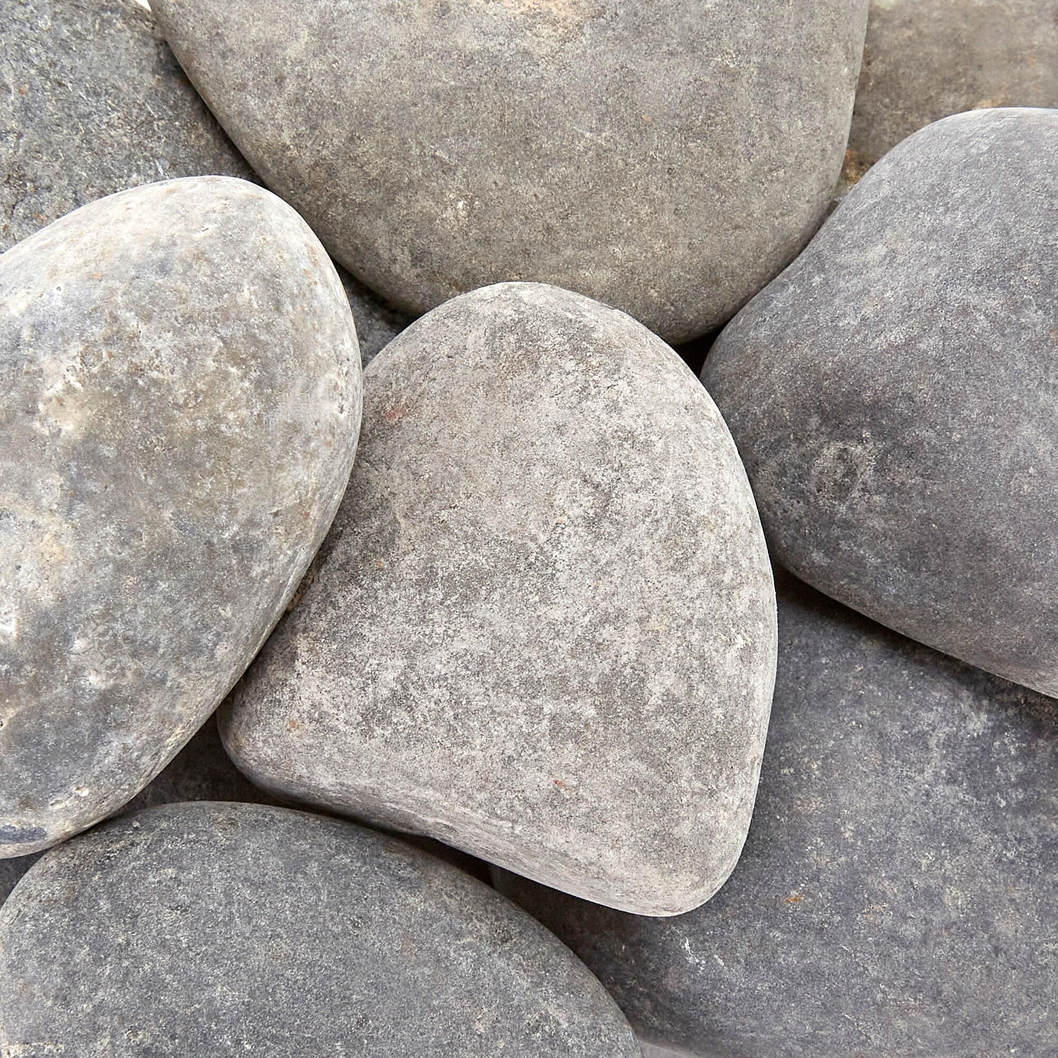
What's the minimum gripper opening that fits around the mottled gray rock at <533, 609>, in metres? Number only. 0.07
